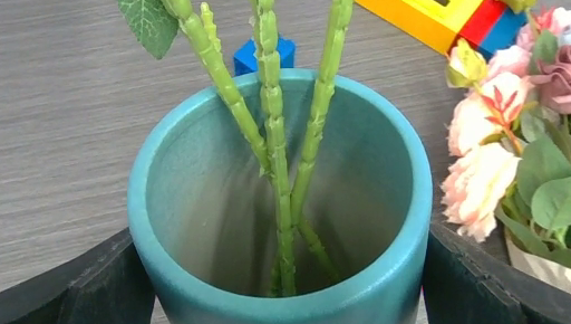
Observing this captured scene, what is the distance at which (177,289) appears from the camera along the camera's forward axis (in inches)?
3.69

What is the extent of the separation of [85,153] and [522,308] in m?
0.35

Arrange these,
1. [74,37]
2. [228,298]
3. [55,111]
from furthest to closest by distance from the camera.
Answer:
[74,37], [55,111], [228,298]

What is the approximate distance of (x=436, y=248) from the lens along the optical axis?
0.13 meters

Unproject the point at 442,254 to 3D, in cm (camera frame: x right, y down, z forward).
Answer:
(4.1, 2.4, 12.3)

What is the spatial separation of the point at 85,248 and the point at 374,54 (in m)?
0.28

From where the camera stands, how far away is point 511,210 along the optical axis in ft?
1.00

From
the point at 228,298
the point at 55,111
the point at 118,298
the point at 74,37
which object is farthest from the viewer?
the point at 74,37

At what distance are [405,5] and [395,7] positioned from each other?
0.039ft

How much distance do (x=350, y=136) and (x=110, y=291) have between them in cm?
7.2

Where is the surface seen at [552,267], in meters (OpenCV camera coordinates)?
(0.157, 0.062, 0.275)

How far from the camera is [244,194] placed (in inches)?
5.79

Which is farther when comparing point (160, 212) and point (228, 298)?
point (160, 212)

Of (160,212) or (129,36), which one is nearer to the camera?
(160,212)

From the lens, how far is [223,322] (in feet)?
0.30

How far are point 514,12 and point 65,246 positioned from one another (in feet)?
1.29

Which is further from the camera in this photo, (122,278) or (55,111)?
(55,111)

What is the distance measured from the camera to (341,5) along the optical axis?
0.353 ft

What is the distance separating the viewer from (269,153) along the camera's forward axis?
12.9 cm

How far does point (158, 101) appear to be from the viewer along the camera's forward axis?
39.1 centimetres

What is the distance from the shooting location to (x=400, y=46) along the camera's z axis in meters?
0.42

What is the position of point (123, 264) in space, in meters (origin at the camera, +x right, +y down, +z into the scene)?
(-0.039, 0.025, 0.117)

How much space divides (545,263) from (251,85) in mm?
237
